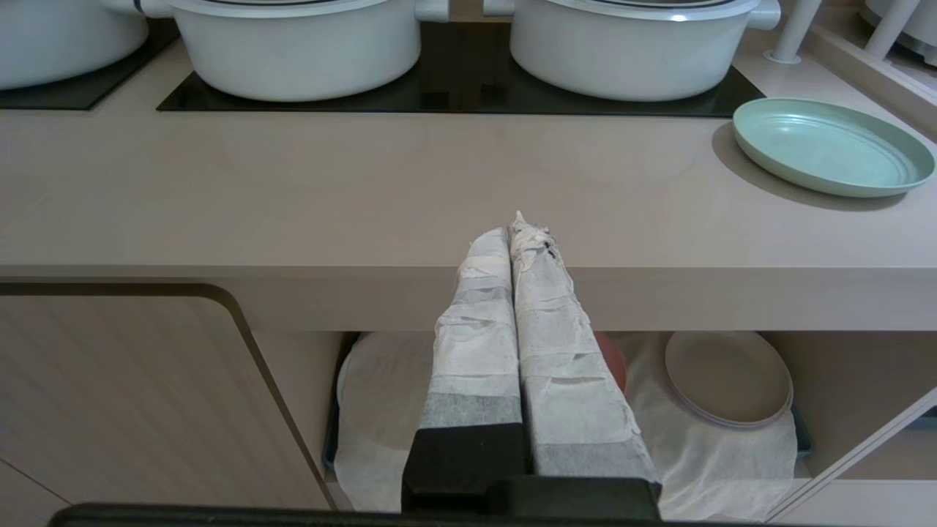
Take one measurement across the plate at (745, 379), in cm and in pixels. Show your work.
Physical span ≈ 19.5 cm
Opposite edges: (670, 379), (790, 379)
Apparent span = 790 − 670 = 120 px
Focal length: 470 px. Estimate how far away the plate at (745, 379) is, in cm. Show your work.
Depth = focal length × physical span / apparent span = 470 × 19.5 / 120 = 76.4 cm
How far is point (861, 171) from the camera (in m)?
0.506
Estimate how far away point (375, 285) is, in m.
0.406
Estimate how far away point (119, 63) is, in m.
0.665
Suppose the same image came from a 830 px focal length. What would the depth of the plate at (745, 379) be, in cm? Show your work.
Depth = focal length × physical span / apparent span = 830 × 19.5 / 120 = 134.9 cm
